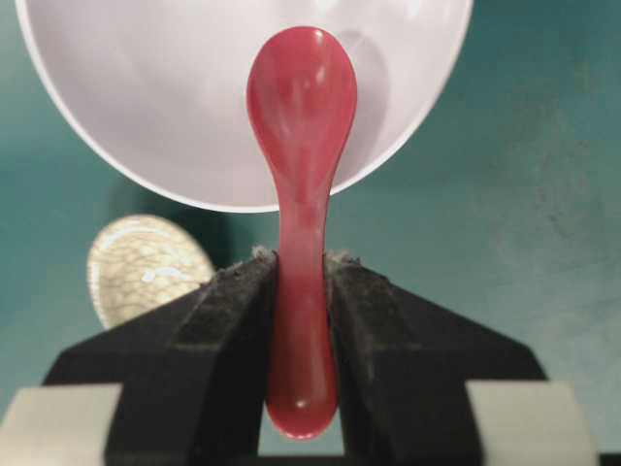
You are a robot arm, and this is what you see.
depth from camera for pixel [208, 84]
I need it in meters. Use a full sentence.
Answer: In camera coordinates, pixel [208, 84] has a depth of 0.258 meters.
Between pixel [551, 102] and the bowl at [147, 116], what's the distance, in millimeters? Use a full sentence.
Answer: From pixel [551, 102] to the bowl at [147, 116] it is 159 millimeters.
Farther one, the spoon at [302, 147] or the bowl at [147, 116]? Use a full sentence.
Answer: Between the spoon at [302, 147] and the bowl at [147, 116], the greater distance from the camera belongs to the bowl.
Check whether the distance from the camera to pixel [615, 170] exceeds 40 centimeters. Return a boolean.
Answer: False
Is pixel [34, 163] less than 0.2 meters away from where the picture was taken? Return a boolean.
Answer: False
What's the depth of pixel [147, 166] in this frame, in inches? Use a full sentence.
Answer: In camera coordinates, pixel [147, 166] has a depth of 8.8 inches.
